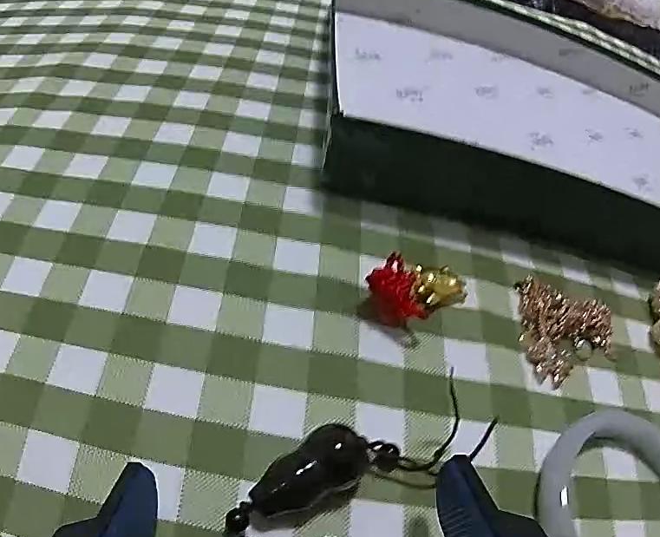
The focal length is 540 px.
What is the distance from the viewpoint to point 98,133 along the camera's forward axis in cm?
20.6

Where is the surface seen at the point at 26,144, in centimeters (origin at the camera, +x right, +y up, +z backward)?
(-12.6, 5.6, -19.4)

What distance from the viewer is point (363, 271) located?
18.2 centimetres

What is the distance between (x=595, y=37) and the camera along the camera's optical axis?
533mm

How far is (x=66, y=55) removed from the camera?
24.8cm

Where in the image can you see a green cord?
(310,473)

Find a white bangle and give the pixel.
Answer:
(622, 503)

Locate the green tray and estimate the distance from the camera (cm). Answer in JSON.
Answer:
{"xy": [552, 191], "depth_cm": 19.6}

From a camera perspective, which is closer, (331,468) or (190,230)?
(331,468)

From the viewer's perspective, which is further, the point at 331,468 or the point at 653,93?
the point at 653,93

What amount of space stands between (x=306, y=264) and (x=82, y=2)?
27.3 centimetres

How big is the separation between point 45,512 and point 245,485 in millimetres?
52

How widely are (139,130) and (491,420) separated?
0.582 feet

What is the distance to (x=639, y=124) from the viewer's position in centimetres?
34.7

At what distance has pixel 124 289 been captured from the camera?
156 millimetres

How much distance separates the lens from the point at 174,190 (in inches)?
7.49

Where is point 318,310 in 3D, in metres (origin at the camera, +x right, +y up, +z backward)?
(-0.004, -0.013, -0.167)

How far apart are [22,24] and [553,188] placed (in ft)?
1.038

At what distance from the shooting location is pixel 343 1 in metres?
0.334

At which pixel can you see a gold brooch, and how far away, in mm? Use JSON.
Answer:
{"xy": [561, 321], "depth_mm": 180}

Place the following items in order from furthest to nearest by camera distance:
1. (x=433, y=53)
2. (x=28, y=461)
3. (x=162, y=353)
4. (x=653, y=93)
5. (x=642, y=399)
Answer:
(x=653, y=93) → (x=433, y=53) → (x=642, y=399) → (x=162, y=353) → (x=28, y=461)
